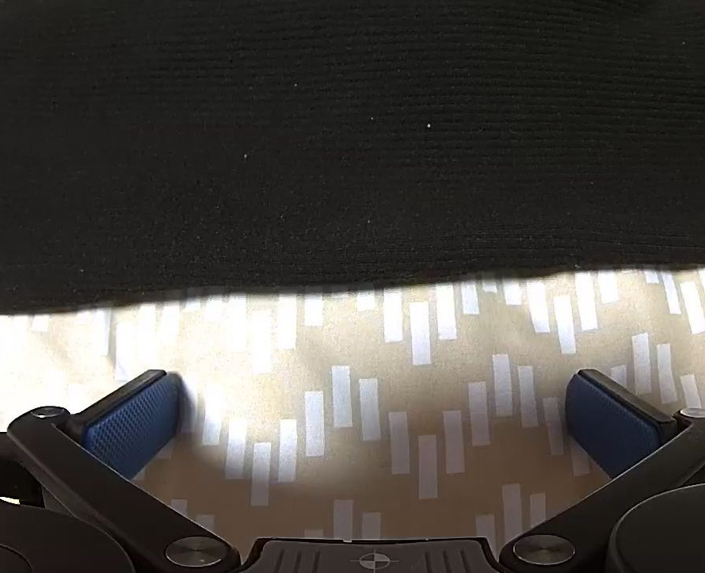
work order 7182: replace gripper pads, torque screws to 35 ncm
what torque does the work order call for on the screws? the screws should be torqued to 35 ncm.
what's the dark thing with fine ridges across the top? it's a piece of black ribbed fabric, maybe a garment.
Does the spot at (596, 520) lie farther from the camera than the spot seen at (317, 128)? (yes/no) no
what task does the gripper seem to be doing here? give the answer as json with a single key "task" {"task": "handling or reaching for a dark piece of fabric"}
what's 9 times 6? it's 54
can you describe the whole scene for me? a gripper with two blue-padded fingers is open over a beige fabric surface printed with pale rectangular bars. a black ribbed piece of fabric covers the top half of the view. the light is brighter on the left side of the patterned fabric.
